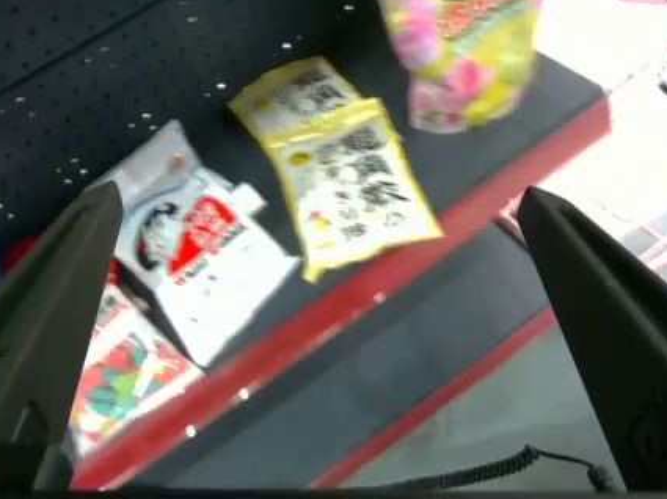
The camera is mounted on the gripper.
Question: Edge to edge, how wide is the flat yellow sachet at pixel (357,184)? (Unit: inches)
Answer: 4.9 in

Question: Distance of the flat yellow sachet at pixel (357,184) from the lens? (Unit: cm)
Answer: 52.3 cm

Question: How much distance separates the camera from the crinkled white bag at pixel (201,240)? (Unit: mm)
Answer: 509 mm

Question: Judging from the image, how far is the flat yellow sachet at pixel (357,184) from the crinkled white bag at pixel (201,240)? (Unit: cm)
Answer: 16.5 cm

